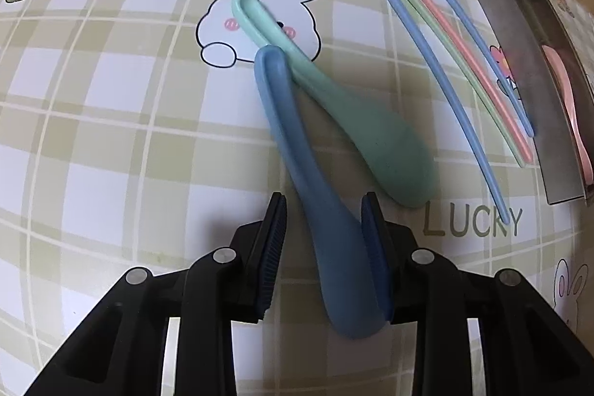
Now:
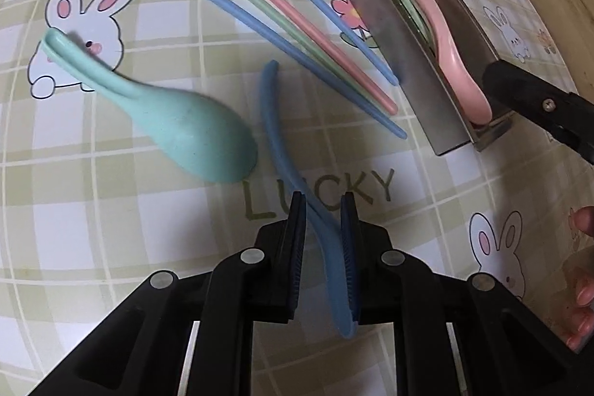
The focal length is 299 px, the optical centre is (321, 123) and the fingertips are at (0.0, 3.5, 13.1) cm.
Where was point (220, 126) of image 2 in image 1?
[418, 147]
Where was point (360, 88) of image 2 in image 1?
[511, 134]
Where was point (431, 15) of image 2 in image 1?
[561, 79]
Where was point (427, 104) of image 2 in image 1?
[552, 158]
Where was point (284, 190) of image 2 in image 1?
[454, 213]
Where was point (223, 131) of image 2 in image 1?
[419, 153]
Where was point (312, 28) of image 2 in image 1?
[481, 70]
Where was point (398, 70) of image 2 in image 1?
[533, 123]
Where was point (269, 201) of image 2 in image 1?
[442, 221]
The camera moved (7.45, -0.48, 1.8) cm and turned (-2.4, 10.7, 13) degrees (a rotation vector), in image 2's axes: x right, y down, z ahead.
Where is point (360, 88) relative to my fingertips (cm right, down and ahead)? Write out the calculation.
Match in image 1: (511, 134)
Lens distortion: too large to triangulate
Depth by eye ≈ 19.6 cm
Right of the camera = (x - centre x) * depth / focal length = (360 - 321) * 19.6 / 299 = 2.6 cm
Down from the camera = (y - centre y) * depth / focal length = (88 - 123) * 19.6 / 299 = -2.3 cm
Offset = (right, down, depth) - fingertips = (2.6, -2.3, 19.6) - (0.0, 3.5, 13.1) = (2.6, -5.8, 6.5) cm
Would closing now pinch that exact spot? no
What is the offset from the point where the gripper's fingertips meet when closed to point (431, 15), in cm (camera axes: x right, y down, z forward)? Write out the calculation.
Match in image 1: (561, 79)
Lens distortion: too large to triangulate
Depth by eye ≈ 22.3 cm
Right of the camera ≈ 9.0 cm
Down from the camera ≈ -8.9 cm
Offset = (right, down, depth) - fingertips = (9.0, -8.9, 22.3) - (0.0, 3.5, 13.1) = (9.0, -12.4, 9.2) cm
Would closing now pinch that exact spot? no
